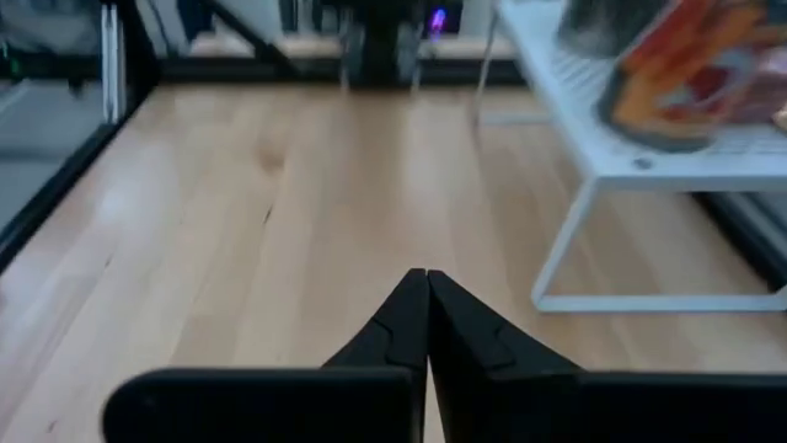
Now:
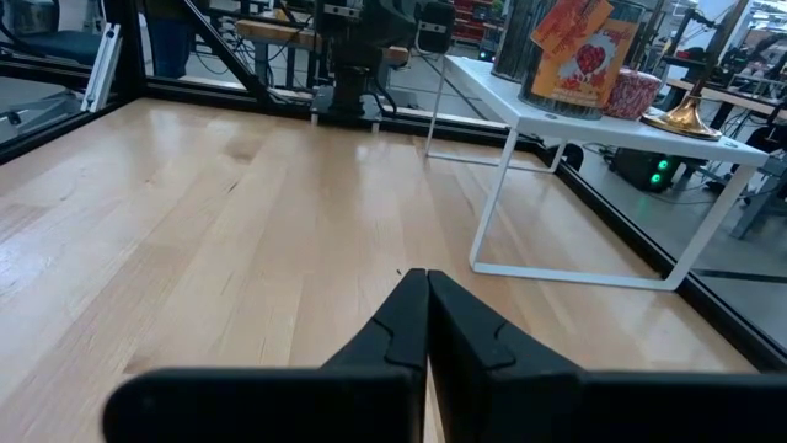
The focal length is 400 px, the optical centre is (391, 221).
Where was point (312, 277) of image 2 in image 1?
hidden
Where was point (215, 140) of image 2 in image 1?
[243, 140]
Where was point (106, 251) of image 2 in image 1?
[158, 335]
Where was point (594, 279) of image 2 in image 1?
[681, 304]
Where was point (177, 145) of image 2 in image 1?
[205, 157]
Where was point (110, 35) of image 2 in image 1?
[109, 23]
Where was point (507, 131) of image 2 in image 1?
hidden
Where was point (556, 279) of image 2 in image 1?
[634, 310]
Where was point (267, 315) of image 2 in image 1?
hidden
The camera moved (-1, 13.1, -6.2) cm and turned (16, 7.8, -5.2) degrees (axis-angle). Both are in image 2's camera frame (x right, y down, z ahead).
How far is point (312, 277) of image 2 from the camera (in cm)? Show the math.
Same point in image 1: hidden, so can't triangulate
Depth: about 33.7 cm
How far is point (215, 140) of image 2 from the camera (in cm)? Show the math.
Same point in image 1: (243, 140)
Lens distortion: small
With the camera's turn undone = (243, 140) rotated by (-16, -7.8, 5.2) degrees = (185, 235)
Parallax in y = 235 - 140 = 95 px
Pixels from centre = 235 - 221 = 14 px
Depth = (focal length * move down - pixels from centre * move ahead) / parallax = (400 * 13.1 - 14 * (-6.2)) / 95 = (5240 - (-86.8)) / 95 = 5326.8 / 95 = 56.1 cm
